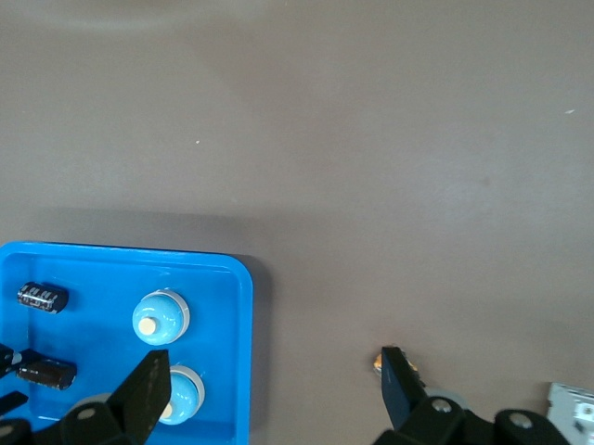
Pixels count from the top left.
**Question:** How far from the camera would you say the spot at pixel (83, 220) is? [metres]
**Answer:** 0.451 m

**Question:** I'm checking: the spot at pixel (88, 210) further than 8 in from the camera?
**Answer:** Yes

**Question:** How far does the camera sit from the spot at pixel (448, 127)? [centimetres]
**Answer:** 38.7 cm

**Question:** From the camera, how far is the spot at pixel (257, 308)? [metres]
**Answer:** 0.428 m

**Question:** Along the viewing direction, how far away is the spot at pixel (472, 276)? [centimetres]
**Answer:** 39.3 cm

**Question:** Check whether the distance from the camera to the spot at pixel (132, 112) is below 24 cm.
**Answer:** No

